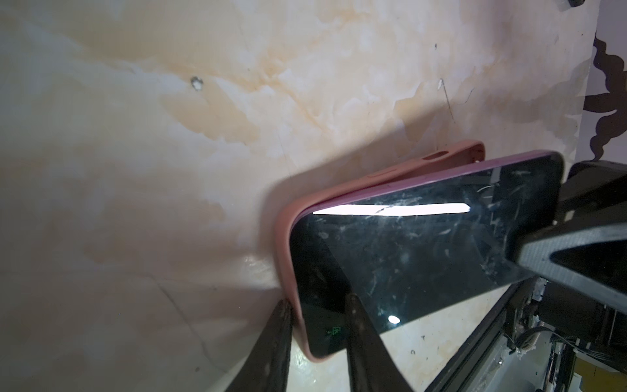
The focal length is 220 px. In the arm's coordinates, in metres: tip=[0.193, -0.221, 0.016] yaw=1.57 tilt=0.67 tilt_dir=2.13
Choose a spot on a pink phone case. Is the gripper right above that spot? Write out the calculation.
Pink phone case: at (284, 243)
Spot straight below the gripper: (314, 313)
Gap right in the image ≈ -0.013 m
Gap up in the image ≈ 0.032 m
Image right, in the arm's axes = (cos(yaw), sin(yaw)) = (cos(1.57), sin(1.57)) = (0.001, 1.000)
Image up, in the arm's axes = (-sin(yaw), cos(yaw)) = (-1.000, 0.001)
Move = gap right × image right + gap up × image up = -0.013 × (0.001, 1.000) + 0.032 × (-1.000, 0.001) = (-0.032, -0.013) m
Target = tip + move = (0.193, -0.221) + (-0.032, -0.013) = (0.161, -0.234) m
Length of the move = √((-0.032)² + (-0.013)²) = 0.035 m
Lined up (within 0.02 m)? 0.035 ≥ 0.02, so no
